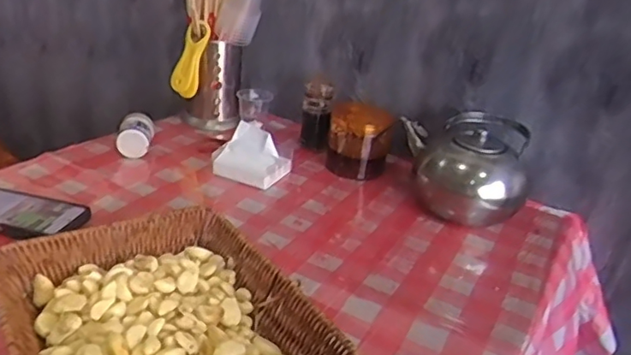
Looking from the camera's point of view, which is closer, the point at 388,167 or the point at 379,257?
the point at 379,257

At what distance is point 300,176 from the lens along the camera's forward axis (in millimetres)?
938

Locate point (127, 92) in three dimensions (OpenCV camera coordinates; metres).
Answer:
(-0.456, -0.205, 1.371)

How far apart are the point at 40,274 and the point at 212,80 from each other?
552 millimetres

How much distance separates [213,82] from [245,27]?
12.1 cm

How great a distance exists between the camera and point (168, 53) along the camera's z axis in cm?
126.1

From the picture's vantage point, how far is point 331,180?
36.86 inches

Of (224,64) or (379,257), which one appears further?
(224,64)

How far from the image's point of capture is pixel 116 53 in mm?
1363

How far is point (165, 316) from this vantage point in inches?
20.35

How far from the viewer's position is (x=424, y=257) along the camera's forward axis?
756 mm

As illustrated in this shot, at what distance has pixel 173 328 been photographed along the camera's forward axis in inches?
19.93

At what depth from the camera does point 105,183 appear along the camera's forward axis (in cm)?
83.9

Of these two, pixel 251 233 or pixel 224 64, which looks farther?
pixel 224 64

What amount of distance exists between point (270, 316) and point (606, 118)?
2.117ft

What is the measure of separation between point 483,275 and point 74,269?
0.492m

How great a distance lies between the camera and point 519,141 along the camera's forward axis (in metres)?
0.895

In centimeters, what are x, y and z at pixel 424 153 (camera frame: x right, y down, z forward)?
(17.1, -3.8, 89.1)

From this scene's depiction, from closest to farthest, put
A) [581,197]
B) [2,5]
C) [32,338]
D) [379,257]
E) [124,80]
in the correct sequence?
[32,338]
[379,257]
[581,197]
[124,80]
[2,5]

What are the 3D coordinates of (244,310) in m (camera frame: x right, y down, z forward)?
(-0.070, 0.130, 0.557)

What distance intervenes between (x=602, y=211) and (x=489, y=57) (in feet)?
1.035

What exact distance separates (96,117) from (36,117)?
1.037 feet

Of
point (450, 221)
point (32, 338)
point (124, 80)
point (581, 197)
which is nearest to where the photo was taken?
point (32, 338)
